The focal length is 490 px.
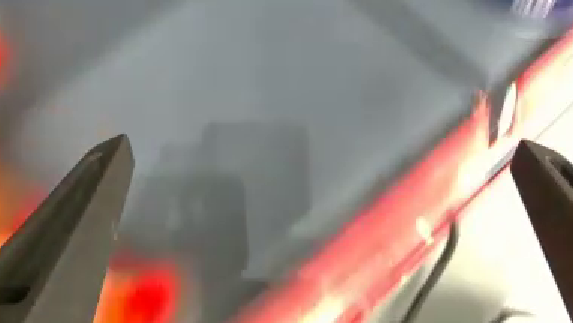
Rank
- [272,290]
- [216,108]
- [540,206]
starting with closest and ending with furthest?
[540,206]
[272,290]
[216,108]

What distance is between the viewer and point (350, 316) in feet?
0.728

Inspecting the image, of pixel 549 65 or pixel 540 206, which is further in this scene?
pixel 549 65

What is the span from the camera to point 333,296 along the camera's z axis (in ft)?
0.701

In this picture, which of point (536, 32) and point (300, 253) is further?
point (536, 32)

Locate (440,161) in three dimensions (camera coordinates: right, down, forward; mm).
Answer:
(70, 0, 225)

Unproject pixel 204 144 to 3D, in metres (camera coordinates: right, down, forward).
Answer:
(-0.037, -0.007, 0.227)

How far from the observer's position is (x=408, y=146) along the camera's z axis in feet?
0.732

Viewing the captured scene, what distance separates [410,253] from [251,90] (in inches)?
4.23

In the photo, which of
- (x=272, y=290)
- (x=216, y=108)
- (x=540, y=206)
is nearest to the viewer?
(x=540, y=206)

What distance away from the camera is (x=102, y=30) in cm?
25.3

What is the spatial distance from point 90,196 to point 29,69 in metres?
0.178

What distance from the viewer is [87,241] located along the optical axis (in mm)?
96

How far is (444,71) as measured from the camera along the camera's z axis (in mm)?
237

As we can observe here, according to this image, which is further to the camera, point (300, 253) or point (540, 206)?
point (300, 253)

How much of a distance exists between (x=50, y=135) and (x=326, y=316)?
151mm

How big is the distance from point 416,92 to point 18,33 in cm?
20.0

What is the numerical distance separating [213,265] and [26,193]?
9.2cm

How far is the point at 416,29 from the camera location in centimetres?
24.6

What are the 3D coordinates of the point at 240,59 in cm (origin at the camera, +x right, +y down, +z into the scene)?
(-2.2, -4.9, 24.4)

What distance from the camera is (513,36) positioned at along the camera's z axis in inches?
9.51

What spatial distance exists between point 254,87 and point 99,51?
8.1 centimetres

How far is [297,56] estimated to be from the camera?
24.3 centimetres
